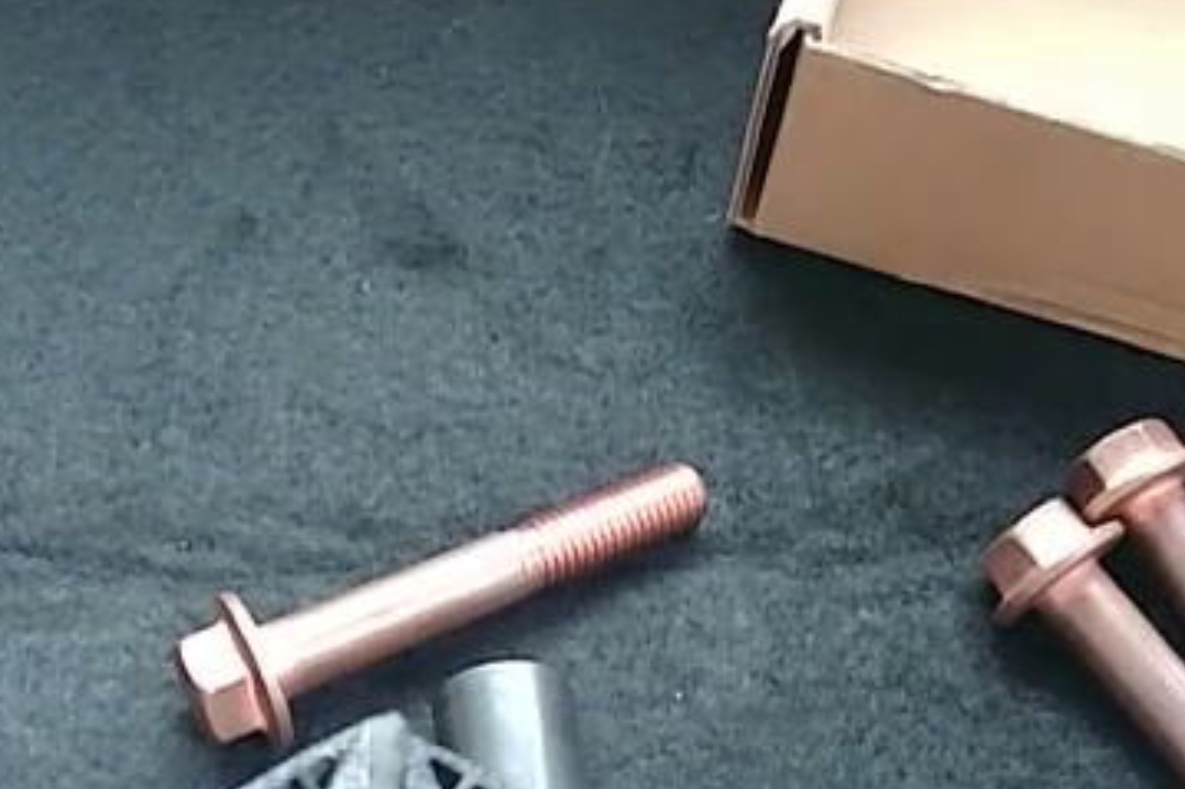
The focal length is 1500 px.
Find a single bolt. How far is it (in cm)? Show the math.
Position in the image: (440, 602)
Endpoints: (185, 689), (622, 560)
Span in the image = sqrt((622 - 185)^2 + (689 - 560)^2) = 456 px
Real span ≈ 5.9 cm
Depth = focal length * real span / span in the image = 1500 * 5.9 / 456 = 19.4 cm
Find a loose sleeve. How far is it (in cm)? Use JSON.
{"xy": [519, 727], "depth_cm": 17.8}
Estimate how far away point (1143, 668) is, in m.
0.189
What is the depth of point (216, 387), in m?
0.198
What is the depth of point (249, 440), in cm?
19.5
